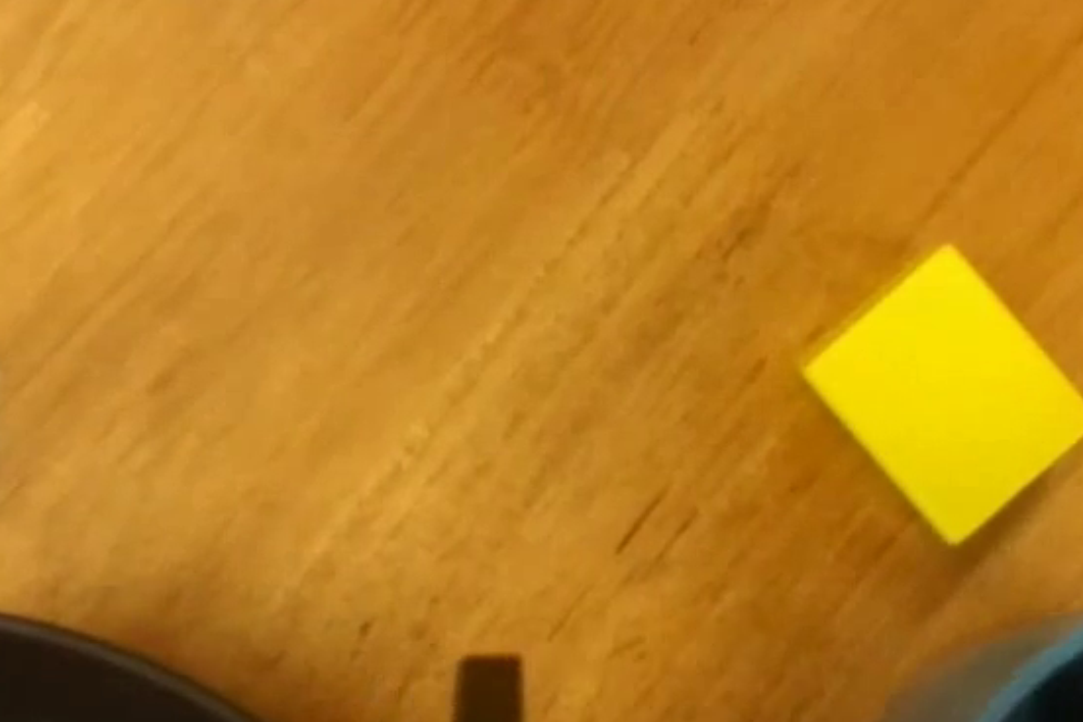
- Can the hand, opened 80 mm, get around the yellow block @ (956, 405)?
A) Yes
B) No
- A
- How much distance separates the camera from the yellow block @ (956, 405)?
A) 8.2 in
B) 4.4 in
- A
